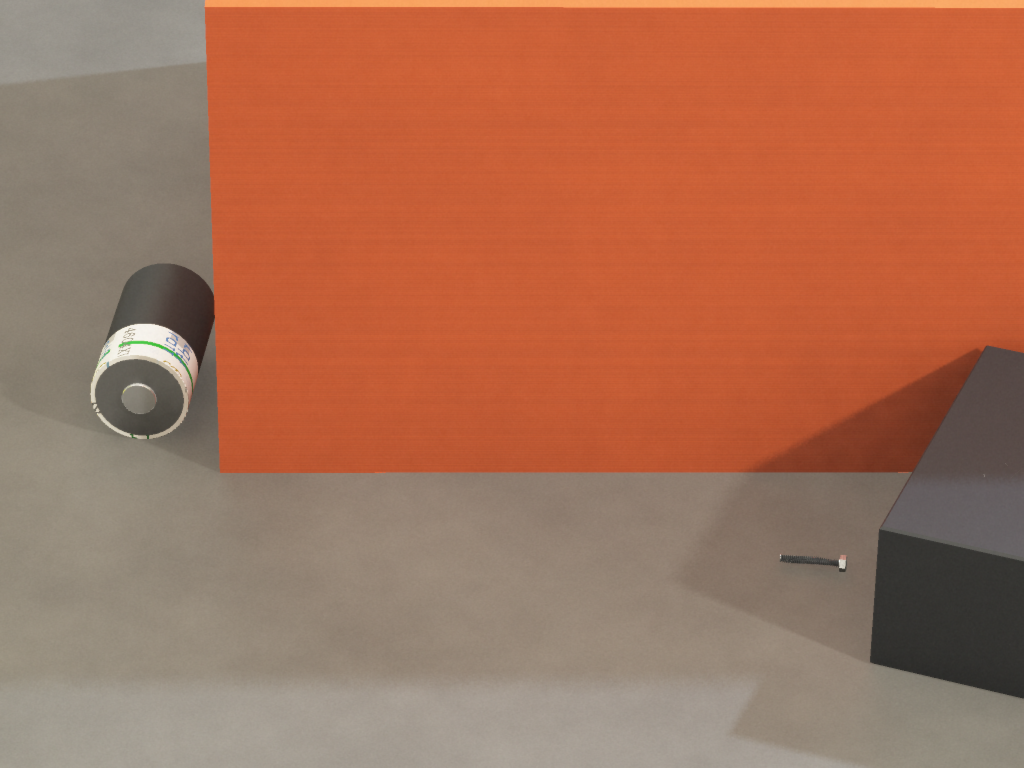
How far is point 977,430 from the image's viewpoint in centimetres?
127.1

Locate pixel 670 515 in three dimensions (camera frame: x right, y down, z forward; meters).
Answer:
(0.051, 0.043, 1.320)

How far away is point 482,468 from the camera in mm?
1340

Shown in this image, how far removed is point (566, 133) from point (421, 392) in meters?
0.10

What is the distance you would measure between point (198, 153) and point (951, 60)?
0.36 m

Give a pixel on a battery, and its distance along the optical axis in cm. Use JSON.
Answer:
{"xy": [153, 351], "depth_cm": 134.1}

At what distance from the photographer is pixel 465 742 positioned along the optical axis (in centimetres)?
121.4

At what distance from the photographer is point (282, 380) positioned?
4.332 ft

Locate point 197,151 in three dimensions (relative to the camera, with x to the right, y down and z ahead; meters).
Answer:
(-0.118, -0.087, 1.527)

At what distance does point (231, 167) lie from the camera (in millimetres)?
1279

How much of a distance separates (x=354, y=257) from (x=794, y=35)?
6.21 inches

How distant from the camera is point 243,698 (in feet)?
4.04

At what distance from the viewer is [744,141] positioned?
50.29 inches

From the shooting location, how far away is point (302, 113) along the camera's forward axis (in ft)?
4.17

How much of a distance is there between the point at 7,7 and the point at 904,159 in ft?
1.58
